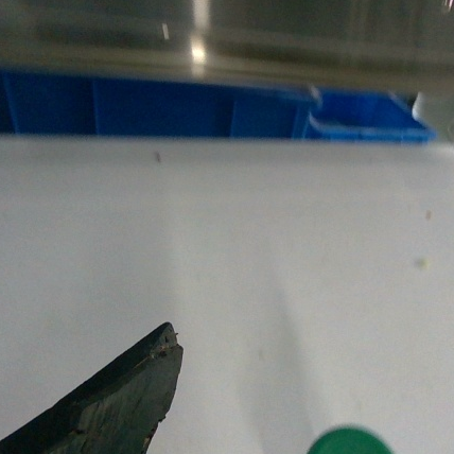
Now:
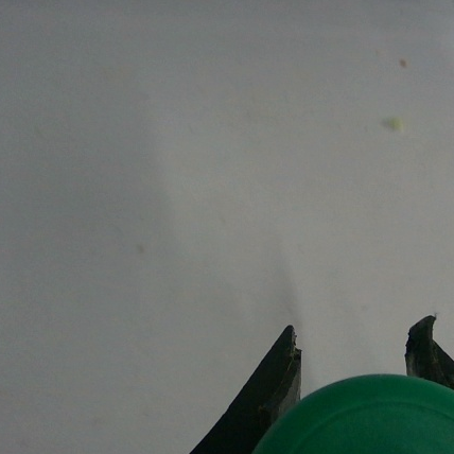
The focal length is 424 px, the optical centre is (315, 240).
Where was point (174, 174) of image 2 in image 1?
[278, 303]
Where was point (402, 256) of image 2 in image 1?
[429, 360]
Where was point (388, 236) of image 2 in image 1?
[419, 346]
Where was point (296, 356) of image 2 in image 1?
on the gripper
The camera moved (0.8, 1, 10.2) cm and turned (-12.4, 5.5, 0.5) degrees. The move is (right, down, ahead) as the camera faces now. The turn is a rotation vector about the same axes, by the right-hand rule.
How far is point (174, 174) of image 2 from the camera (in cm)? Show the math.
Same point in image 1: (278, 303)
Lens distortion: small
Without the rotation = (278, 303) rotated by (12.4, -5.5, -0.5) degrees = (237, 211)
Parallax in x = 237 - 174 = 63 px
Pixels from centre = 237 - 315 = -78 px
Depth = (focal length * move right - pixels from centre * move ahead) / parallax = (424 * 0.8 - (-78) * 10.2) / 63 = (339.2 - (-795.6)) / 63 = 1134.8 / 63 = 18.0 cm
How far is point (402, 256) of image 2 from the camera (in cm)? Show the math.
Same point in image 1: (429, 360)
Lens distortion: small
Without the rotation = (429, 360) rotated by (12.4, -5.5, -0.5) degrees = (384, 263)
Parallax in x = 384 - 402 = -18 px
Pixels from centre = 384 - 315 = 69 px
Depth = (focal length * move right - pixels from centre * move ahead) / parallax = (424 * 0.8 - 69 * 10.2) / (-18) = (339.2 - 703.8) / (-18) = -364.6 / (-18) = 20.3 cm
